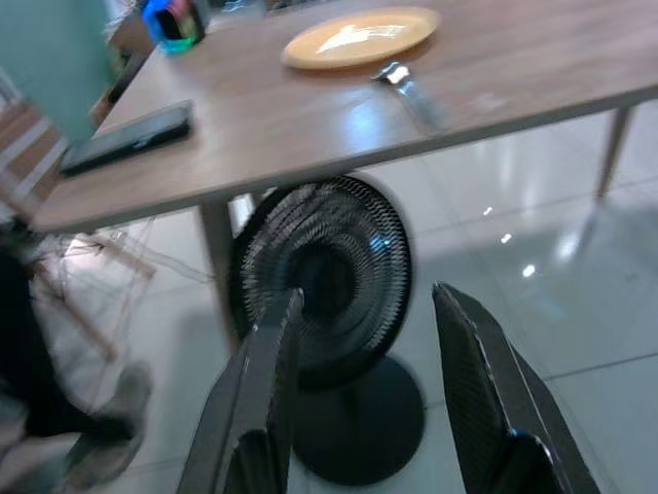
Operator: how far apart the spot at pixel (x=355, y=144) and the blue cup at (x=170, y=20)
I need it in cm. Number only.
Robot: 60.3
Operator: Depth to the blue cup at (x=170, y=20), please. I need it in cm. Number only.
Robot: 77.4
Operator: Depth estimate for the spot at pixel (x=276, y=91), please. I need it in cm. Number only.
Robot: 52.3
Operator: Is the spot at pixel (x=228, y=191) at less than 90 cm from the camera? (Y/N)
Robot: Y.
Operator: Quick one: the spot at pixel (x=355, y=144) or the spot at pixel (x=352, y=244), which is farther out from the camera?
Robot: spot at pixel (x=352, y=244)
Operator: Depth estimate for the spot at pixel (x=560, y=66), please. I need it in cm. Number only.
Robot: 39.0
